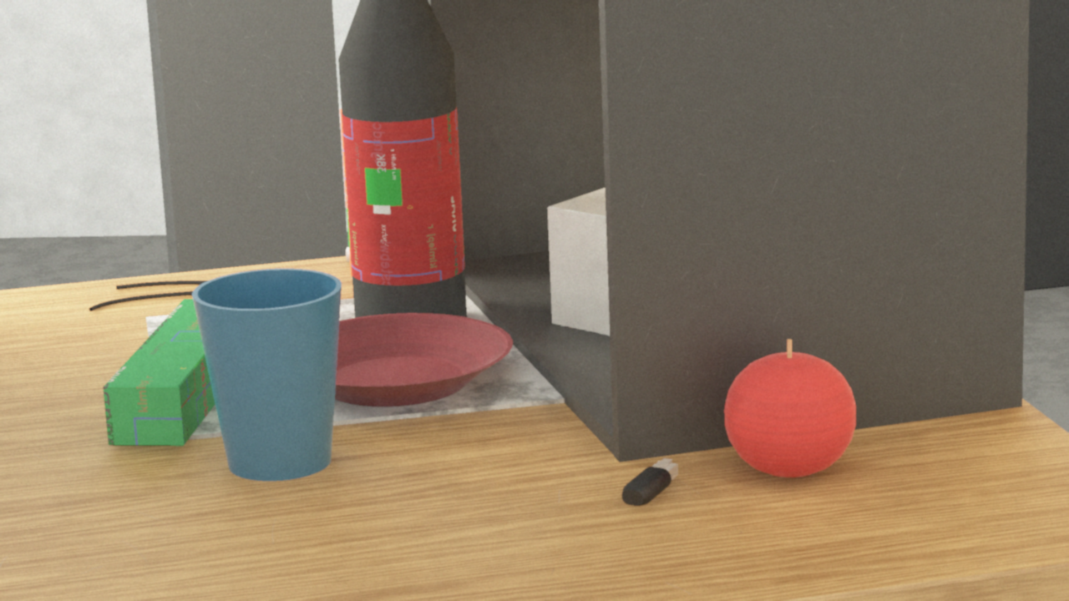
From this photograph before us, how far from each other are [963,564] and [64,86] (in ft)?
12.937

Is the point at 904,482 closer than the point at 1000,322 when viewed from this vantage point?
Yes

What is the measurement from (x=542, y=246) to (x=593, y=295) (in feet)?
0.688

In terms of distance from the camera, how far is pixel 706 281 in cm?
139.8

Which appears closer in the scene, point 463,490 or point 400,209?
point 463,490

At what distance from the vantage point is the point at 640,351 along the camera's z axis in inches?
55.06

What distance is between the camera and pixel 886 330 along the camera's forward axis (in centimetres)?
143.8

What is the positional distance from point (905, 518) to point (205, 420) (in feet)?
1.455

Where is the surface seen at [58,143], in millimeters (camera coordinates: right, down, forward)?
(-967, -318, 5012)

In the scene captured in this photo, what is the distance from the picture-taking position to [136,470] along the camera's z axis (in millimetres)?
1433

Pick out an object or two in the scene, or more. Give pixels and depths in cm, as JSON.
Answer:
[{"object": "plate", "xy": [412, 357], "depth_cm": 159.5}]

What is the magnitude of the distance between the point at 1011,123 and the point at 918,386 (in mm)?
164

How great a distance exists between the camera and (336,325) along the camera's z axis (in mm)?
1402

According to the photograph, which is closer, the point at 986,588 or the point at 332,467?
the point at 986,588

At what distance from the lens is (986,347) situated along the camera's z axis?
146.0 cm

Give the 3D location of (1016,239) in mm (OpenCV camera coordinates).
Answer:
(282, -35, 1446)

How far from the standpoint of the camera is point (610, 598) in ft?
4.031

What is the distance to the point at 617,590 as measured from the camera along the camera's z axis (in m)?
1.237
